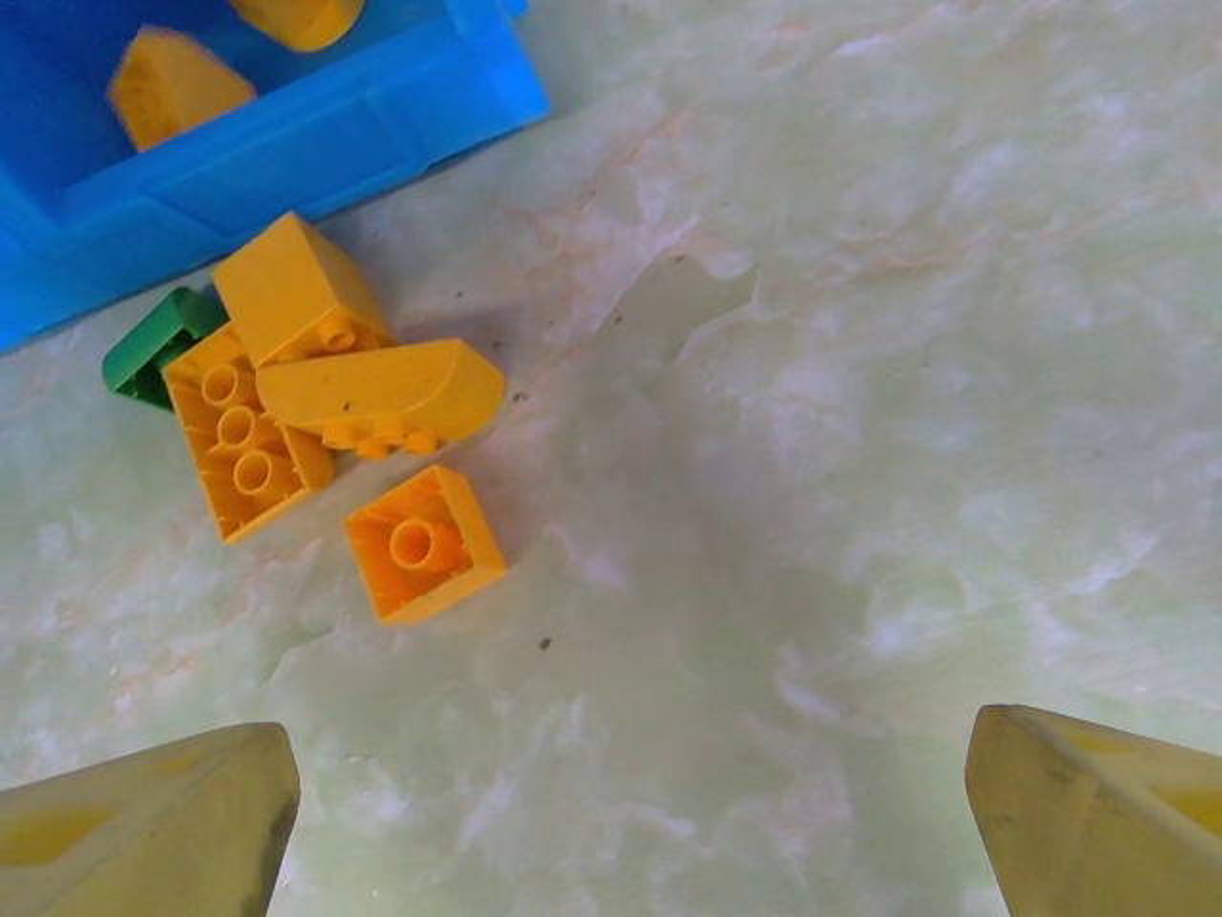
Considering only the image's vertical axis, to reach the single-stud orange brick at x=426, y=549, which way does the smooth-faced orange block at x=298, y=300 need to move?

Down.

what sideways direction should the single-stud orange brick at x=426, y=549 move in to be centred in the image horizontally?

Right.

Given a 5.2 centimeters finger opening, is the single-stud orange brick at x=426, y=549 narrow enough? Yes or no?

Yes.

